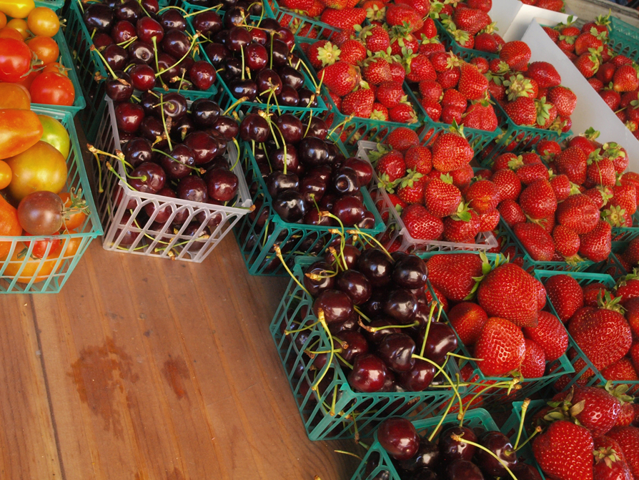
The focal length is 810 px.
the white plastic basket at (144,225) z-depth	0.637 m
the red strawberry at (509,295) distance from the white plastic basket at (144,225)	0.292 m
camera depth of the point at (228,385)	0.603 m
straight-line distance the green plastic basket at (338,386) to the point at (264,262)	0.147 m
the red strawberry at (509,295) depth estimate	0.640 m
